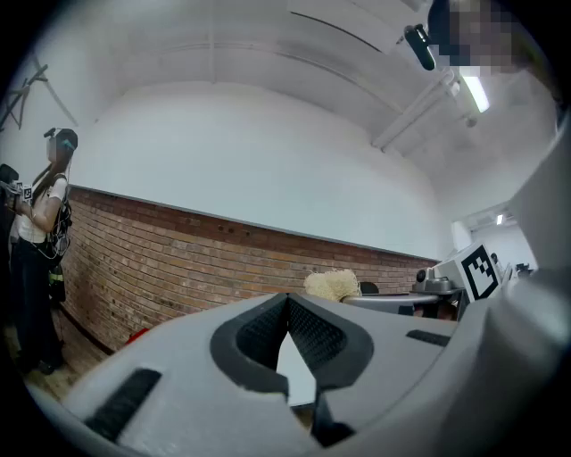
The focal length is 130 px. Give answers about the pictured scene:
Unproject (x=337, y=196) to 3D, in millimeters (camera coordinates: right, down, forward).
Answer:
(421, -254, 1052)

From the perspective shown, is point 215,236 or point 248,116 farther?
point 248,116

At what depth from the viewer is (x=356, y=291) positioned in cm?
14.3

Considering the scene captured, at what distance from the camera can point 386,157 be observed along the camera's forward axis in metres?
1.484

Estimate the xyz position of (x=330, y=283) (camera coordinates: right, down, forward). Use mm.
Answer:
(53, 67, 151)

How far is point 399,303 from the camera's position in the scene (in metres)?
0.101

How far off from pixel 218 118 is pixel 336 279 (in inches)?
58.01

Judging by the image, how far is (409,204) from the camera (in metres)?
1.390

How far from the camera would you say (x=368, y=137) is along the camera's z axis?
147.9 centimetres

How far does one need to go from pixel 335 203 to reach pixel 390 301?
1005 mm

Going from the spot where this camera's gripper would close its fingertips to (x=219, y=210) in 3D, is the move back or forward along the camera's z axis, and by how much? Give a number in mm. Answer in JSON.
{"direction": "forward", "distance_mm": 668}

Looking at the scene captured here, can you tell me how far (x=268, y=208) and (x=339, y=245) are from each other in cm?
67.7

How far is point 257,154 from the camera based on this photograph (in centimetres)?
94.4

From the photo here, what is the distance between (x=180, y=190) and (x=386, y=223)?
1754mm

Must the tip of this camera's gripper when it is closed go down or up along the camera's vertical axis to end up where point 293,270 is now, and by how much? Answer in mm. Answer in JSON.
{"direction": "down", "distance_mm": 256}

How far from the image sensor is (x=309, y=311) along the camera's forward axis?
0.254 feet

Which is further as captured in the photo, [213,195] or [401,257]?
[401,257]

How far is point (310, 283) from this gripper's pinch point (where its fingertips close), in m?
0.054

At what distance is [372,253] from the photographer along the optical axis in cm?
119.1

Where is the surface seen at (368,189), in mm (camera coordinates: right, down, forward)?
(820, -379, 1192)

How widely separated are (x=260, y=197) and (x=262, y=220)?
0.161 metres

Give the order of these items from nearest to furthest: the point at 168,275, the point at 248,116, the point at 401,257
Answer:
the point at 168,275 < the point at 248,116 < the point at 401,257

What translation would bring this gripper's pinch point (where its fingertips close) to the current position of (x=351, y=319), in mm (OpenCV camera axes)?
(28, -2, -47)

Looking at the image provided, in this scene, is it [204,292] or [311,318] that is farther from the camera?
[204,292]

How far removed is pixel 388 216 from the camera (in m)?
1.192

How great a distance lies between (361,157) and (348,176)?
43.0 centimetres

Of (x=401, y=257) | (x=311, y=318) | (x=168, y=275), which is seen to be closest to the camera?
(x=311, y=318)
